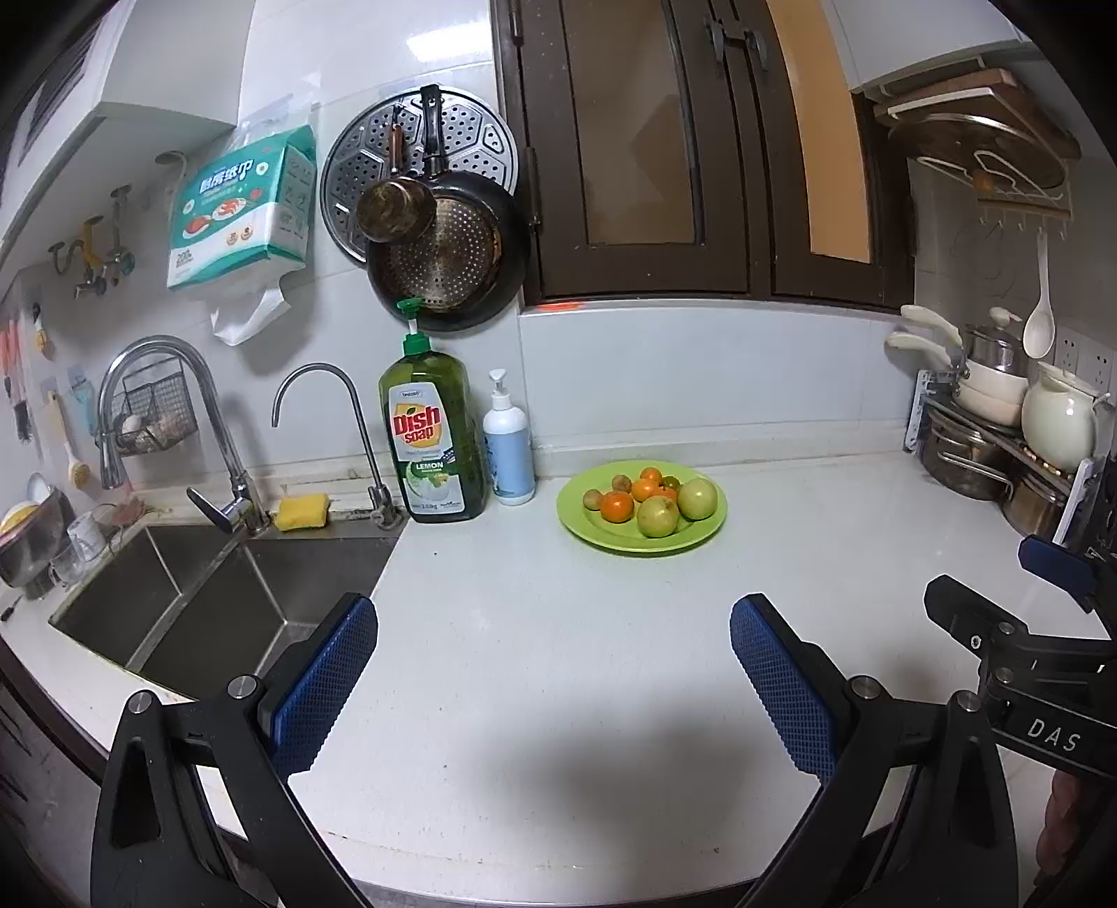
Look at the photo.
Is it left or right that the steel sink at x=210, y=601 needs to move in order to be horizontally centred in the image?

right

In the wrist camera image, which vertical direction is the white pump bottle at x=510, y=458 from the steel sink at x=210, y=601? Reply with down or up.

up

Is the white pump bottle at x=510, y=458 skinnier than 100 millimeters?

Yep

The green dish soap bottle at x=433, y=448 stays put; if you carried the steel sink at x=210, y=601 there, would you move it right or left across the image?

right

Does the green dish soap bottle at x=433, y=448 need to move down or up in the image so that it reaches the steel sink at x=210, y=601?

down

